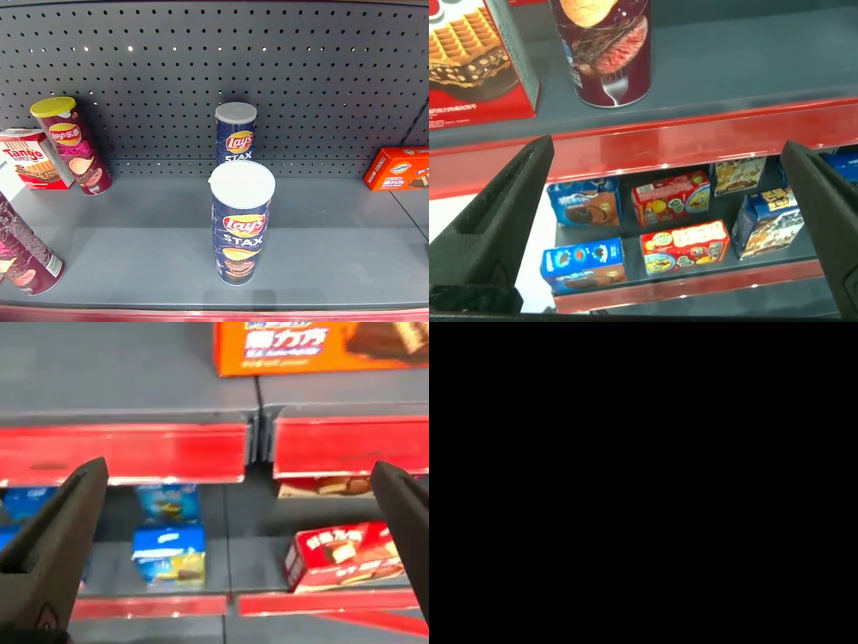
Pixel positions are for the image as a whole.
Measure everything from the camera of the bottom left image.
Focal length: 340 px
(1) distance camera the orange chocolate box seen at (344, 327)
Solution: Approximately 20.0 centimetres.
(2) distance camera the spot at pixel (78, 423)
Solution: Approximately 21.5 centimetres.
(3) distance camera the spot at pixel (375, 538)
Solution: Approximately 48.0 centimetres.
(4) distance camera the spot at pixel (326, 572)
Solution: Approximately 47.3 centimetres.
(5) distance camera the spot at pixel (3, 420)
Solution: Approximately 21.2 centimetres.
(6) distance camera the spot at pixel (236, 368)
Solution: Approximately 21.9 centimetres.
